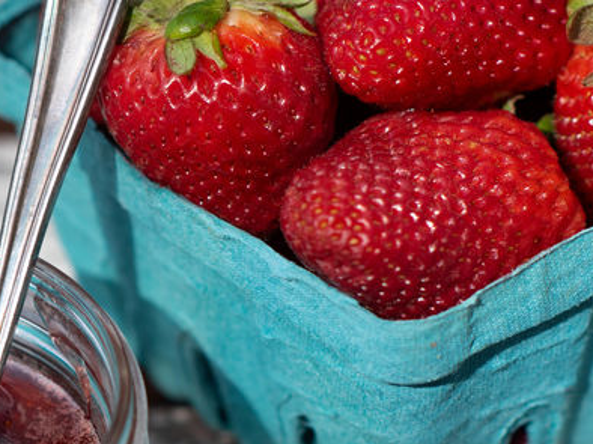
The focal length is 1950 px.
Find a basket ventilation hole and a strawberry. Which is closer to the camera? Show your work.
Basket ventilation hole: at (209, 383), depth ≈ 32.9 cm
Strawberry: at (426, 206), depth ≈ 26.8 cm
Comparison: 26.8 < 32.9
Answer: strawberry
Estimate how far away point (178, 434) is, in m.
0.334
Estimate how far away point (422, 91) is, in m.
0.284
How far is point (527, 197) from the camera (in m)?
0.271
